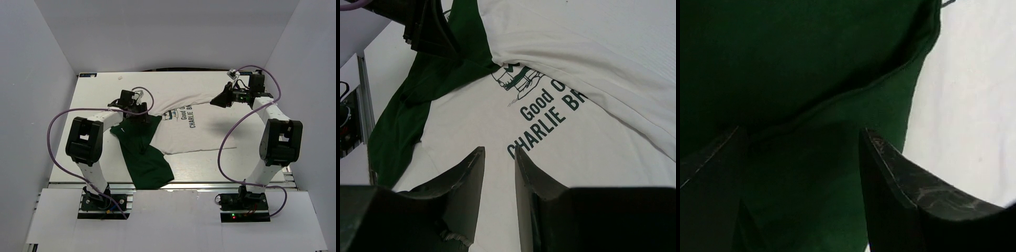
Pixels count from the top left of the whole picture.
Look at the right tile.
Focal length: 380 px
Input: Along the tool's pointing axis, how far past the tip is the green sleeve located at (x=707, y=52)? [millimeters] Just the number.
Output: 24
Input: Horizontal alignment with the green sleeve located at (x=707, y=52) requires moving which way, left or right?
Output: left
